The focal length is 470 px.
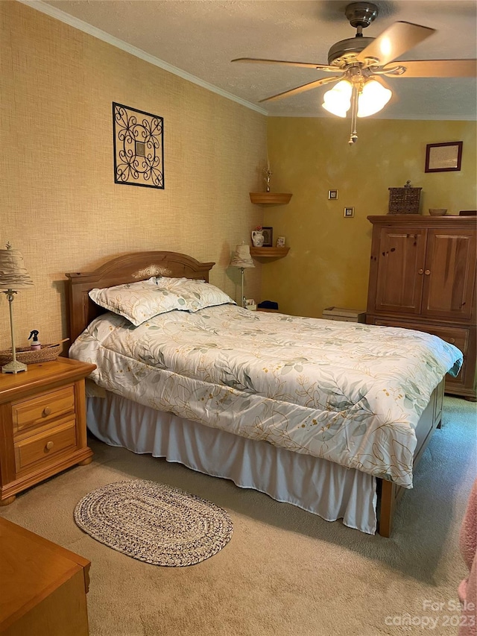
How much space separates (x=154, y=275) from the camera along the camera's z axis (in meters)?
3.63

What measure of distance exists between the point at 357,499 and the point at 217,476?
0.81 meters

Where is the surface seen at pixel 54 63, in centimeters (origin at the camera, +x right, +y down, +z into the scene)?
(-112, -155, 285)

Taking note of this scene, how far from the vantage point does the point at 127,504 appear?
2.37m

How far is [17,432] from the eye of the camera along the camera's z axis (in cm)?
238

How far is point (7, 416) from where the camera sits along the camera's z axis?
7.57ft

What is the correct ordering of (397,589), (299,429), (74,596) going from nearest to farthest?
(74,596)
(397,589)
(299,429)

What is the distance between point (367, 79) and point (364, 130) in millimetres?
2360

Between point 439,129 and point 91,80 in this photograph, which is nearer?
point 91,80

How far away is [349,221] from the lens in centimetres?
472

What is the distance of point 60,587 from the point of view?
1.29 metres

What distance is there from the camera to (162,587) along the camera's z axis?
1.84 metres

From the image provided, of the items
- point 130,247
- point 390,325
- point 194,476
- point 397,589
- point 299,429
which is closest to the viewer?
point 397,589

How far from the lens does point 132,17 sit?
2.78m

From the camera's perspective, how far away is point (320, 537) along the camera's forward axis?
85.3 inches

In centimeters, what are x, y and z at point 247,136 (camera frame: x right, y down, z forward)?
(9, -182, 466)

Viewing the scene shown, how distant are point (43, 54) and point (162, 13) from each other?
0.76 meters

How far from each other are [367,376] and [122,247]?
2.09 metres

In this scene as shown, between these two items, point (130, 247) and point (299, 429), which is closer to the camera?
point (299, 429)

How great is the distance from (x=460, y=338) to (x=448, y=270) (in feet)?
1.94

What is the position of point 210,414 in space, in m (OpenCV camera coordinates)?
(-0.15, 0.51, 2.47)

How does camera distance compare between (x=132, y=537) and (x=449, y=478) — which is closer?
(x=132, y=537)

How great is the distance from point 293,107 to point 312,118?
0.28m
